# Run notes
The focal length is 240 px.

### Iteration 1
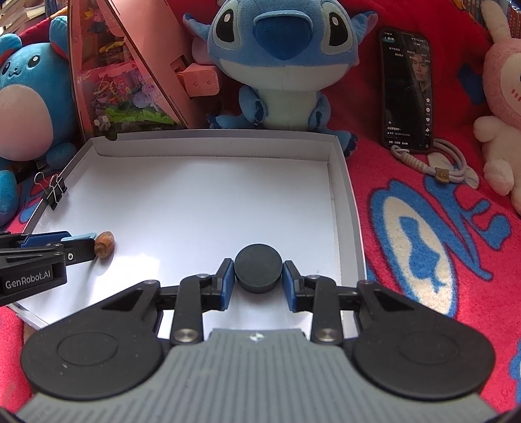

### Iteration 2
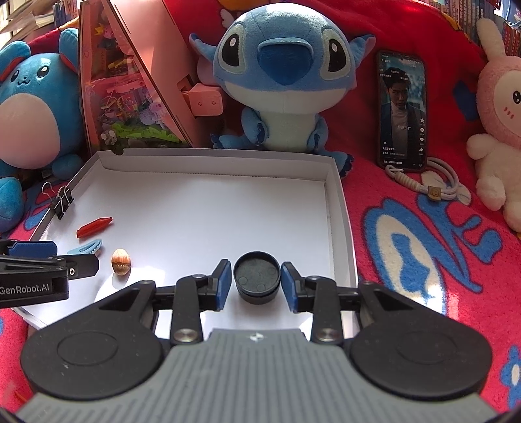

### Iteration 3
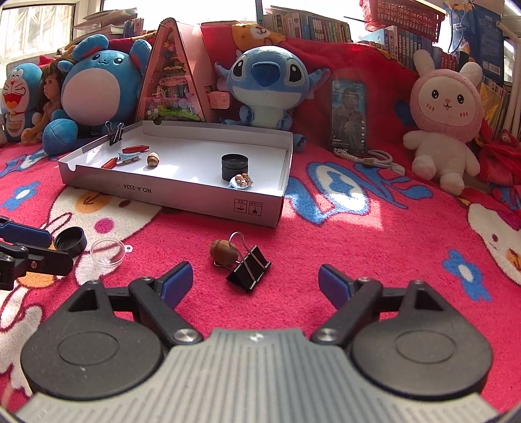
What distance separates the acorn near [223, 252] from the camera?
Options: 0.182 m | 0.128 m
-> 0.182 m
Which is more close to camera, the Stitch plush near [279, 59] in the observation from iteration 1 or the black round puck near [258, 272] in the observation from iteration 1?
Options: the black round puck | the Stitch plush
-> the black round puck
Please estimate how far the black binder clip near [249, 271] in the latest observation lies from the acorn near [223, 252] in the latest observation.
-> 0.025 m
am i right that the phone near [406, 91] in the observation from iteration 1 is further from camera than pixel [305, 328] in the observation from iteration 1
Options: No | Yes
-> Yes
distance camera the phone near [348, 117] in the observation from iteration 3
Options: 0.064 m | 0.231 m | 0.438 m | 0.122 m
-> 0.438 m
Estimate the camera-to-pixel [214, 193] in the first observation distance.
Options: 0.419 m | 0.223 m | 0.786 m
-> 0.223 m
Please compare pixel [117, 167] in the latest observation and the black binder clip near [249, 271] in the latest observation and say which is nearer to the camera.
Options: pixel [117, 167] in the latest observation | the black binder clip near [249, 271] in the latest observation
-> the black binder clip near [249, 271] in the latest observation
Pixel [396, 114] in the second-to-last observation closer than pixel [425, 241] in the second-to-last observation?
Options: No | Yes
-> No
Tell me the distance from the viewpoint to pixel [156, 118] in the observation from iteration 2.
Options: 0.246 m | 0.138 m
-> 0.246 m
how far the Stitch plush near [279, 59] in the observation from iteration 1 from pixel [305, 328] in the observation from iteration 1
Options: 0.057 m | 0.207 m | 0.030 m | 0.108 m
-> 0.207 m
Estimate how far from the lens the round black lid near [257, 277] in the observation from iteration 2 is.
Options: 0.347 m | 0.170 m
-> 0.170 m
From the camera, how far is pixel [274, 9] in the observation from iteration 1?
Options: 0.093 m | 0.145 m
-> 0.145 m
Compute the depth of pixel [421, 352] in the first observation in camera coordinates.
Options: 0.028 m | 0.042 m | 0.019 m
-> 0.042 m
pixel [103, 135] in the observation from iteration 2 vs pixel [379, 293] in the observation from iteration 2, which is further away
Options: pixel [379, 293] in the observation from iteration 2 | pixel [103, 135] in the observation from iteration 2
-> pixel [103, 135] in the observation from iteration 2
